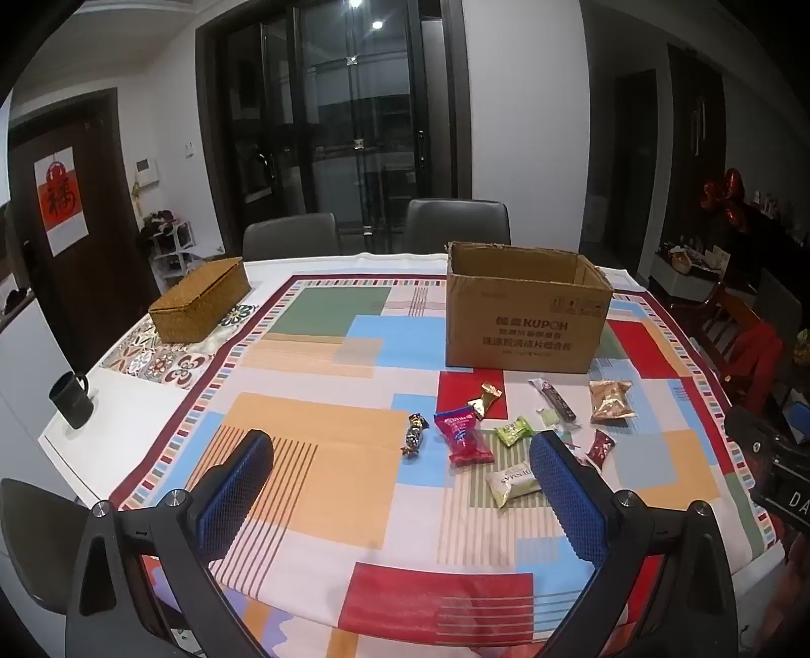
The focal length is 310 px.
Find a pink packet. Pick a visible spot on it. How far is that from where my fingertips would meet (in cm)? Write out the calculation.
Where the fingertips would meet: pixel (401, 425), depth ~ 13.1 cm
Pink packet: pixel (456, 425), depth ~ 34.2 cm
Ahead = object depth - fingertip depth = 34.2 - 13.1 = 21.1 cm
Right of the fingertips ~ 6.3 cm
Down from the fingertips ~ 5.7 cm
Straight-line distance = sqrt(ahead**2 + right**2 + down**2) = sqrt(21.1**2 + 6.3**2 + 5.7**2) = 22.7 cm
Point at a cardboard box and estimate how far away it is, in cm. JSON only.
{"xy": [521, 309], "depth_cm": 38.7}
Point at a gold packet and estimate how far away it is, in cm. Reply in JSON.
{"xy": [608, 394], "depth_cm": 35.6}
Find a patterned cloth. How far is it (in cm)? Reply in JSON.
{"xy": [358, 540], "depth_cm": 27.0}
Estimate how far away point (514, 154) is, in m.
1.20
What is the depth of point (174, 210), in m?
1.64
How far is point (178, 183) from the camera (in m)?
1.52
